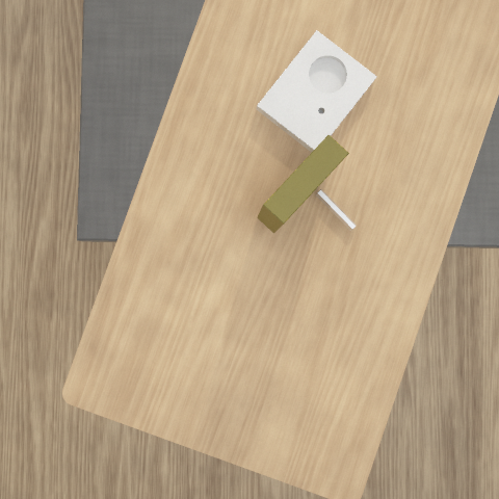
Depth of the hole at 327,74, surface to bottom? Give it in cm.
0.6
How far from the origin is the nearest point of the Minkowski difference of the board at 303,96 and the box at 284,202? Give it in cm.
0.7
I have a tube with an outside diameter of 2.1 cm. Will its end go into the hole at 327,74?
yes
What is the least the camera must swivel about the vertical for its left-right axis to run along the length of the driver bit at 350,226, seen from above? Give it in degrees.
46
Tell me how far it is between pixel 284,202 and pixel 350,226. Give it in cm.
12.4
